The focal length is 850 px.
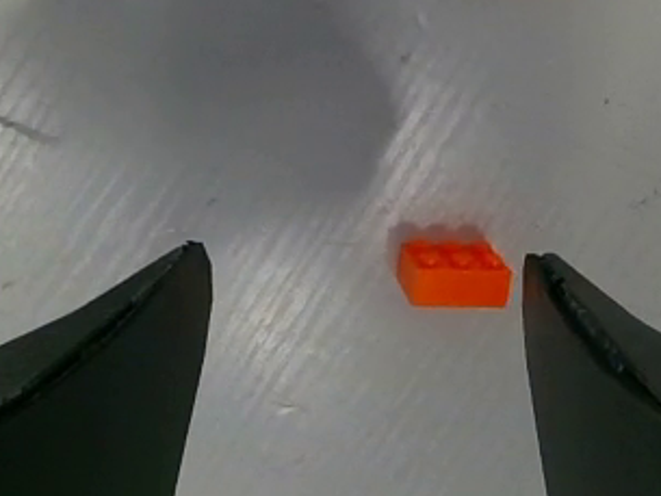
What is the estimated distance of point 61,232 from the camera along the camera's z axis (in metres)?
0.196

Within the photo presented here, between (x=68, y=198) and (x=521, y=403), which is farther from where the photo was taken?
(x=521, y=403)

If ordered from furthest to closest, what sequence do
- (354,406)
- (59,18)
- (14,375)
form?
(354,406) > (59,18) > (14,375)

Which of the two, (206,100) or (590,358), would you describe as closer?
(590,358)

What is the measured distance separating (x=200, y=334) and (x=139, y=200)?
5.5cm

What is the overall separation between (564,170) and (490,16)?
0.145 ft

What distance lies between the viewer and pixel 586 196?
212mm

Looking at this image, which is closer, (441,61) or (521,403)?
(441,61)

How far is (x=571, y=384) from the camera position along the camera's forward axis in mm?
116

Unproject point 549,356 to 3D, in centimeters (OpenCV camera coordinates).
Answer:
(3.4, 1.7, 13.1)

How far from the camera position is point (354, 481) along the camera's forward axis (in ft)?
0.773

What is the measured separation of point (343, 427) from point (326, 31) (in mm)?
104

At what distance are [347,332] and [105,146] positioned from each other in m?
0.075

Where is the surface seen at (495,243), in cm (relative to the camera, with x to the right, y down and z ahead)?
(4.2, -0.1, 21.3)

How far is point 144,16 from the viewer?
179mm

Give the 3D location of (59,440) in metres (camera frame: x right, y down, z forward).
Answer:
(-0.028, 0.020, 0.092)

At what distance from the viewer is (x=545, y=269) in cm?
13.7

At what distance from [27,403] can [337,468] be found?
15.7cm

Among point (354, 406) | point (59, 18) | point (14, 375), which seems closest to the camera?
point (14, 375)

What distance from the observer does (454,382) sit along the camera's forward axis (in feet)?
0.747

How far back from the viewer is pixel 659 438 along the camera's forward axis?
76 mm

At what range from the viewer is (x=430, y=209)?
207 millimetres
